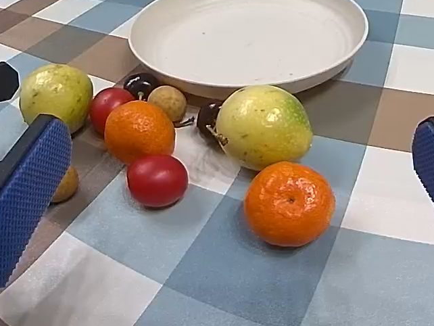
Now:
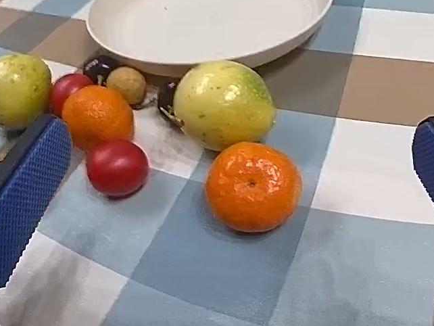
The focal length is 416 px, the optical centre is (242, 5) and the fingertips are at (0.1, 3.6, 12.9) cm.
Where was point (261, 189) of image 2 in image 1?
[299, 205]
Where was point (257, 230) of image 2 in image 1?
[291, 244]
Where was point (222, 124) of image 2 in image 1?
[262, 145]
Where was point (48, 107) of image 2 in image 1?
[87, 118]
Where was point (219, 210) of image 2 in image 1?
[256, 224]
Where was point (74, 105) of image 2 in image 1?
[118, 118]
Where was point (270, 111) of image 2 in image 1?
[308, 136]
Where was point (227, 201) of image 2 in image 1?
[265, 215]
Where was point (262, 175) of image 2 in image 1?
[301, 193]
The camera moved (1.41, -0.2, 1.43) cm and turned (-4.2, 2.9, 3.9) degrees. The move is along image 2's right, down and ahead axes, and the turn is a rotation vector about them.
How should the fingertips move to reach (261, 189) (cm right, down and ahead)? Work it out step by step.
In image 1: (299, 205)
Lens distortion: too large to triangulate
Estimated depth ≈ 15.9 cm
Right of the camera ≈ 0.8 cm
Down from the camera ≈ 7.6 cm
From the fingertips = (right, down, depth) - fingertips = (0.8, 7.6, 15.9) - (0.1, 3.6, 12.9) = (0.7, 4.0, 3.0) cm
Would closing now pinch that exact spot? no
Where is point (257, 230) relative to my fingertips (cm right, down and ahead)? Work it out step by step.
In image 1: (291, 244)
Lens distortion: too large to triangulate
Estimated depth ≈ 16.1 cm
Right of the camera ≈ 0.6 cm
Down from the camera ≈ 9.7 cm
From the fingertips = (right, down, depth) - fingertips = (0.6, 9.7, 16.1) - (0.1, 3.6, 12.9) = (0.5, 6.1, 3.2) cm
Would closing now pinch that exact spot? no
